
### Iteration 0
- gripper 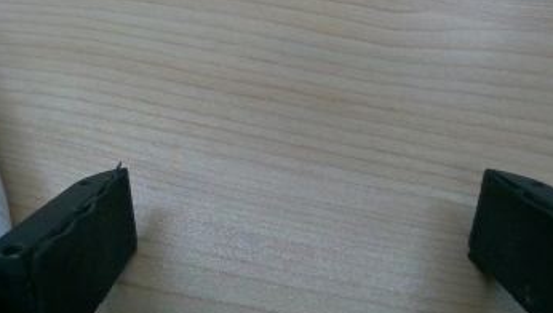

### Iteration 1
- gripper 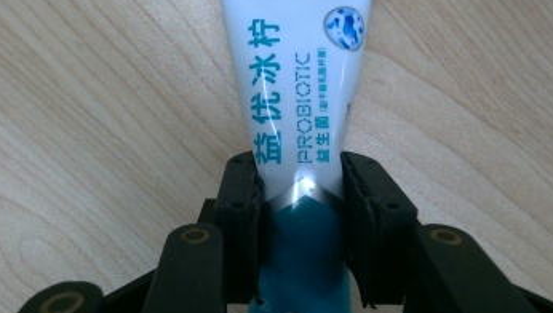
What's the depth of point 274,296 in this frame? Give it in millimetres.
~72 millimetres
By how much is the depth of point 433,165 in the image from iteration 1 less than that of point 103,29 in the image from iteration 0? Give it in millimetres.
22 millimetres
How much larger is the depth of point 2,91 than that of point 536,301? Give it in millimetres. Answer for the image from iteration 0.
~50 millimetres
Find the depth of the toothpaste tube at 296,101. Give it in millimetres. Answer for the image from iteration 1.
~74 millimetres
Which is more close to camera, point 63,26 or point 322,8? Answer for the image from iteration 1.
point 322,8
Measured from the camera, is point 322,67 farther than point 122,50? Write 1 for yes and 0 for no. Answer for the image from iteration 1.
0
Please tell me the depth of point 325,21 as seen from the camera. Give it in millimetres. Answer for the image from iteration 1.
~74 millimetres
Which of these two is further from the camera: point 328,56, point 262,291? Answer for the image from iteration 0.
point 328,56
